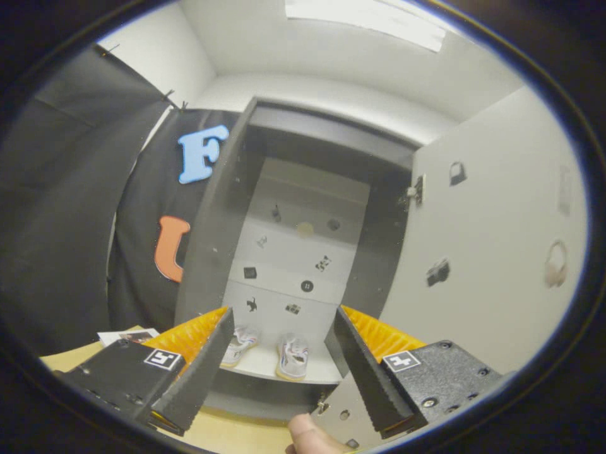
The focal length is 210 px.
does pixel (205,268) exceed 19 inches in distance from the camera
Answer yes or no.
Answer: no
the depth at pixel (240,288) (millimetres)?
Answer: Maybe 551 millimetres.
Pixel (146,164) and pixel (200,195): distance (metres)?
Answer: 0.395 metres
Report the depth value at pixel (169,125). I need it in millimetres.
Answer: Pixel (169,125) sits about 830 millimetres away.
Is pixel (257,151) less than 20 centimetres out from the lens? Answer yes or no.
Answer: no
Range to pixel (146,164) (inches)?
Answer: I'd estimate 30.3 inches.
